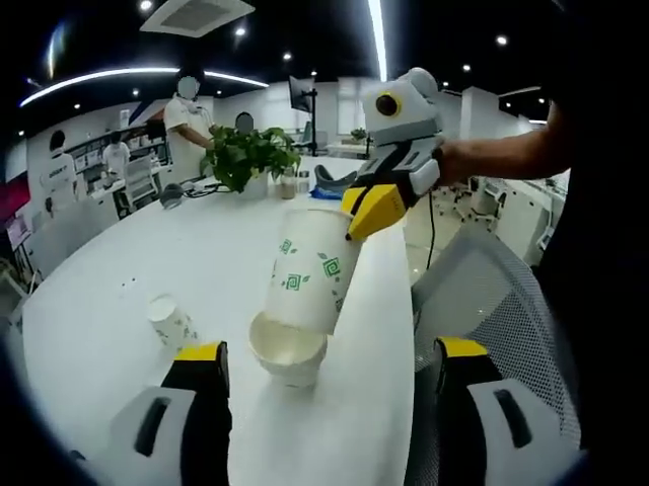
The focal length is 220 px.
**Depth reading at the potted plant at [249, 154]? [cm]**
66.9cm.

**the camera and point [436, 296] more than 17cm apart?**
Yes.

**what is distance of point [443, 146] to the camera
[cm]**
19.8cm.

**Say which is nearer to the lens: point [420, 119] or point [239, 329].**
Point [420, 119].

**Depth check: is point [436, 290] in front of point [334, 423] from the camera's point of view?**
No.

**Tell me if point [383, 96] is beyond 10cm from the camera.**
Yes.

